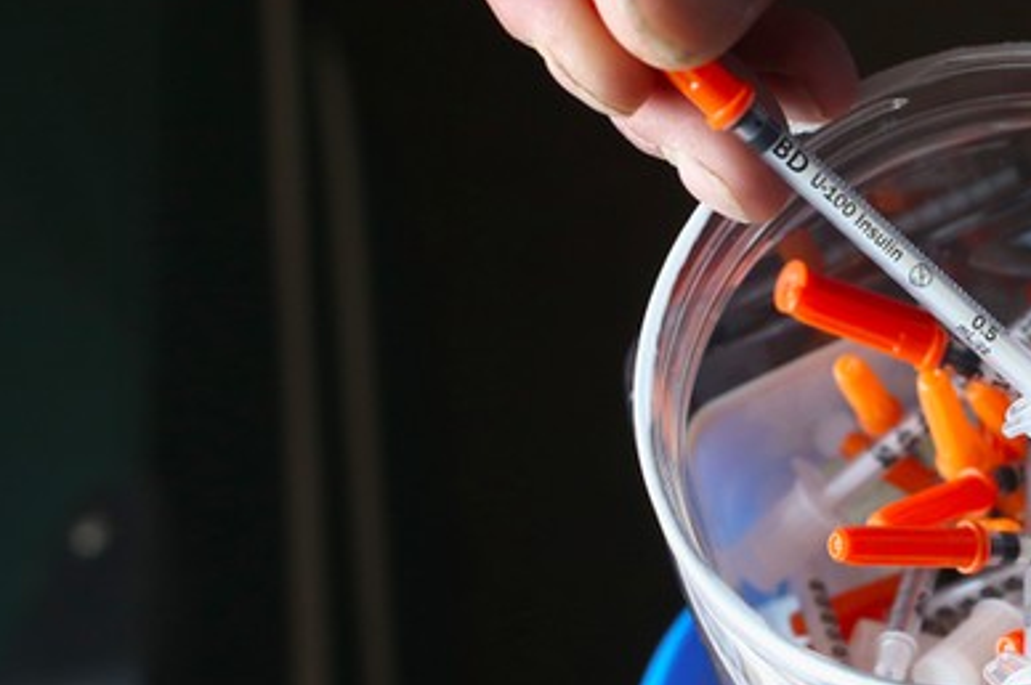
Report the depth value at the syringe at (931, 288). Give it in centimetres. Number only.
51.1

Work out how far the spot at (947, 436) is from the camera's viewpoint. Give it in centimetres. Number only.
51.8

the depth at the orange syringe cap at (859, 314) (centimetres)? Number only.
51.3

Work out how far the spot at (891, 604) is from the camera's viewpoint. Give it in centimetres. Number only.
52.9

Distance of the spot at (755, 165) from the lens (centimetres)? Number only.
50.7

